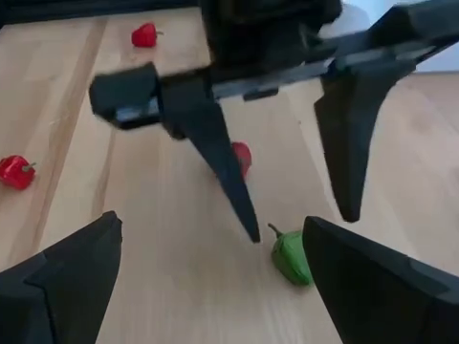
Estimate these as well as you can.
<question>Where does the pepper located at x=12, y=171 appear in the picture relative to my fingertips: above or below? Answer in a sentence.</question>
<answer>The pepper located at x=12, y=171 appears above the fingertips in the picture.</answer>
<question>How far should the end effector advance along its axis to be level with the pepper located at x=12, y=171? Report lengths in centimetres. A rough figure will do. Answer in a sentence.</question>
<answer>The approach depth from the fingertips to the pepper located at x=12, y=171 is about 16cm.</answer>
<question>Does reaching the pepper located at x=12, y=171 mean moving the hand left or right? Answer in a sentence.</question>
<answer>From the hand's current position, the pepper located at x=12, y=171 is to the left.</answer>
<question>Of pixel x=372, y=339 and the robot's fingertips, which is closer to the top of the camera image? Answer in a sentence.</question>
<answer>The robot's fingertips are closer to the top edge than pixel x=372, y=339.</answer>
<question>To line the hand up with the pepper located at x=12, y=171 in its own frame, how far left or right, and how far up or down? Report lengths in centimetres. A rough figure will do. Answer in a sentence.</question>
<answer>In the gripper's frame, pointing the fingers straight at the pepper located at x=12, y=171 calls for a shift of 17cm left and 4cm down.</answer>
